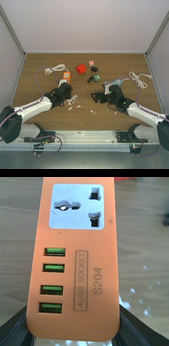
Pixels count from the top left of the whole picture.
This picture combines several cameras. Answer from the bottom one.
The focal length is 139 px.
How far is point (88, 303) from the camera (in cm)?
7.1
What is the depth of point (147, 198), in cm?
24.4
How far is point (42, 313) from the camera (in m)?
0.069
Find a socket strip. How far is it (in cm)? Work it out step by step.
Location: (78, 258)
Edges: (33, 259), (117, 259)
Apparent size = 117 - 33 = 84 px
True size: about 4.7 cm
Distance = focal length * true size / apparent size = 139 * 4.7 / 84 = 7.8 cm
